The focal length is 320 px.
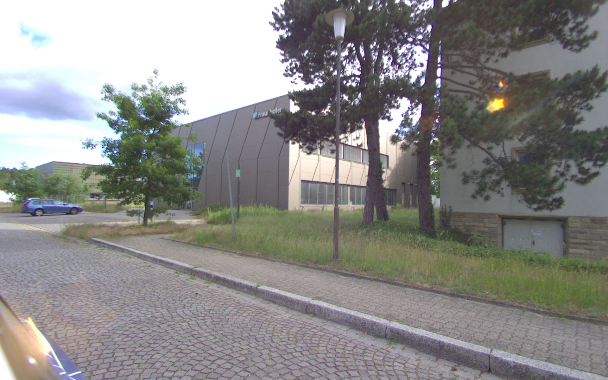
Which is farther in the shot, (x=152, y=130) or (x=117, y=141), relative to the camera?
(x=152, y=130)

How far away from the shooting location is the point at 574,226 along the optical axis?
549 inches

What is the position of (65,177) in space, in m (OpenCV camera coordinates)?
(-50.84, -2.48, 68.54)

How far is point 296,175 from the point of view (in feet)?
86.5

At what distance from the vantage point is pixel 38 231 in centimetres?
1580

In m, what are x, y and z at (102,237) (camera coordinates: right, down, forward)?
(-7.38, 1.75, 11.85)

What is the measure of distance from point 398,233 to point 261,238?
16.7 feet

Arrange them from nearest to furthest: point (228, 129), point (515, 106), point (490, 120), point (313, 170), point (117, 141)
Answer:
point (490, 120) < point (515, 106) < point (117, 141) < point (313, 170) < point (228, 129)

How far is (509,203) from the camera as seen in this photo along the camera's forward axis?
51.2 ft

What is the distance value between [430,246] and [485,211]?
9.48 metres

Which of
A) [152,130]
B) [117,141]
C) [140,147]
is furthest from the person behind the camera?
[152,130]

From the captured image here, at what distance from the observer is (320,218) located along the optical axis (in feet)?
74.0

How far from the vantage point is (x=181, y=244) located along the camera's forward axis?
33.5 ft

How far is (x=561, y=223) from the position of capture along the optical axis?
47.7ft

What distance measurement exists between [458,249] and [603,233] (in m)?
9.85

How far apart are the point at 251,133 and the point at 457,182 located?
18.3m

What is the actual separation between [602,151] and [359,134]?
24.7 ft

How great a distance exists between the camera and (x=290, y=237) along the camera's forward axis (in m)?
9.67

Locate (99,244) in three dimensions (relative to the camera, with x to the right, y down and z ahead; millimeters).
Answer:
(-6901, 1853, 10910)

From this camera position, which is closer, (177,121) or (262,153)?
(177,121)

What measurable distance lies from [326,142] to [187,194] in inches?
301

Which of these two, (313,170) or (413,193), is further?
(413,193)

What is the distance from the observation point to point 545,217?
14.7 metres
